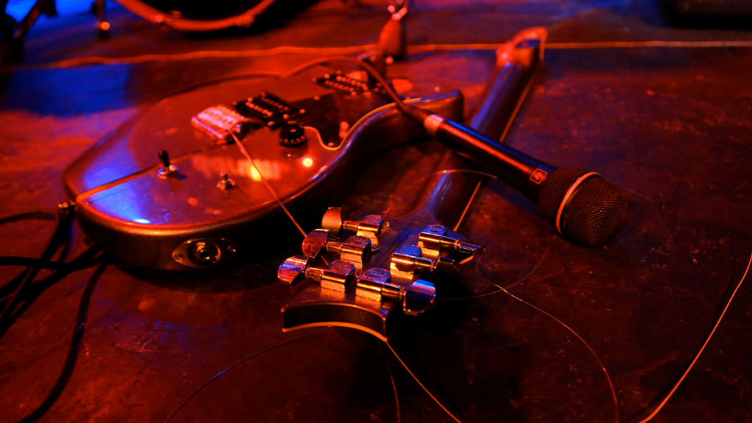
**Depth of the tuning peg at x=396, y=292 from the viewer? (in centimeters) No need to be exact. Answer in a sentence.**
The z-distance from the camera to the tuning peg at x=396, y=292 is 35 cm.

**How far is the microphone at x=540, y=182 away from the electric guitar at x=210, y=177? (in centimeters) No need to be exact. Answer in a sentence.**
Taking depth into account, the microphone at x=540, y=182 and the electric guitar at x=210, y=177 are 26 cm apart.

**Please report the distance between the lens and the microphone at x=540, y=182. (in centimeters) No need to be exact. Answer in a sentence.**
The microphone at x=540, y=182 has a depth from the camera of 46 cm.

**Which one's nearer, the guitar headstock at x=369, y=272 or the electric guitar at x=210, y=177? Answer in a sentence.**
In the depth comparison of the guitar headstock at x=369, y=272 and the electric guitar at x=210, y=177, the closer one is the guitar headstock.

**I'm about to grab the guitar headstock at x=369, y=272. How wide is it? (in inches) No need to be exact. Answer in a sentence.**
The width of the guitar headstock at x=369, y=272 is 3 in.

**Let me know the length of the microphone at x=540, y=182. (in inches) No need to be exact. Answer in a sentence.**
Lengthwise, the microphone at x=540, y=182 comes in at around 7 in.

